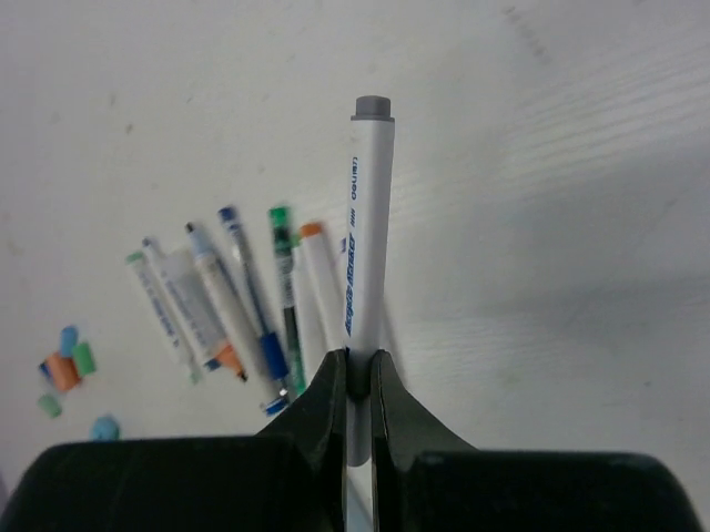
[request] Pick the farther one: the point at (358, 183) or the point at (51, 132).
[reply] point at (51, 132)
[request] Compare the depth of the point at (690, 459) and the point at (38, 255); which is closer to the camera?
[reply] point at (690, 459)
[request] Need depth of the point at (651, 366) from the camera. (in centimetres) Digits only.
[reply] 17.2
